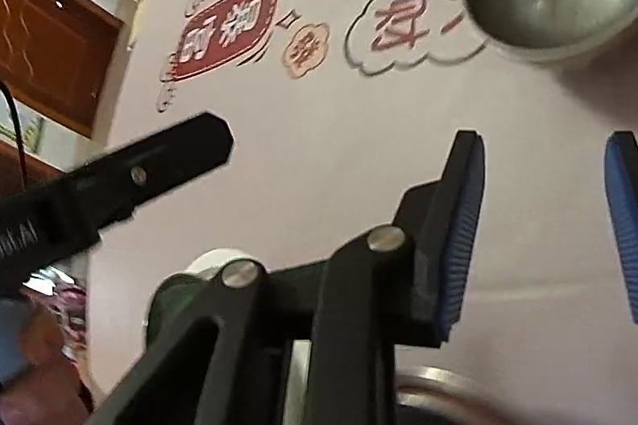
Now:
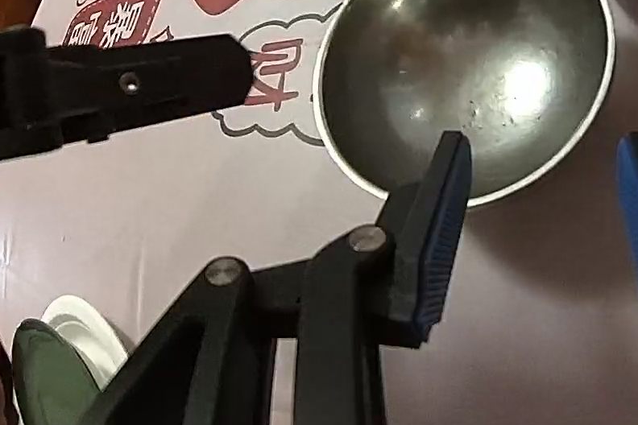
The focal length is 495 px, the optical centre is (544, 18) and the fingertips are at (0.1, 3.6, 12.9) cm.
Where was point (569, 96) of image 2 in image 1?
out of view
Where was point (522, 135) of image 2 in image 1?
[612, 10]
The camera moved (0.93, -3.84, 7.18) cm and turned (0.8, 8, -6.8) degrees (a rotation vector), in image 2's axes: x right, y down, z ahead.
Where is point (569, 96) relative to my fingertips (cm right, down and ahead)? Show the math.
Same point in image 1: out of view, so can't triangulate
Estimated depth ≈ 17.1 cm
Right of the camera = (x − centre x) × depth / focal length = (569 − 544) × 17.1 / 495 = 0.9 cm
Down from the camera = (y − centre y) × depth / focal length = (96 − 18) × 17.1 / 495 = 2.7 cm
Offset = (right, down, depth) − fingertips = (0.9, 2.7, 17.1) − (0.1, 3.6, 12.9) = (0.8, -0.9, 4.2) cm
Between the fingers? no
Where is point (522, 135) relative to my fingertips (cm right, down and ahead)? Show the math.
Same point in image 1: (612, 10)
Lens distortion: small
Corrected for the turn = (612, 10) rotated by (-0.8, -8, 6.8) degrees = (543, 21)
Parallax in y = 21 − 135 = -114 px
Pixels from centre = 21 − 18 = 3 px
Depth = (focal length × move down − pixels from centre × move ahead) / parallax = (495 × (-3.84) − 3 × 7.18) / (-114) = (-1900.8 − 21.54) / (-114) = -1922.34 / (-114) = 16.9 cm
Right of the camera = (x − centre x) × depth / focal length = (522 − 544) × 16.9 / 495 = -0.8 cm
Down from the camera = (y − centre y) × depth / focal length = (135 − 18) × 16.9 / 495 = 4.0 cm
Offset = (right, down, depth) − fingertips = (-0.8, 4.0, 16.9) − (0.1, 3.6, 12.9) = (-0.9, 0.4, 4.0) cm
Between the fingers? no
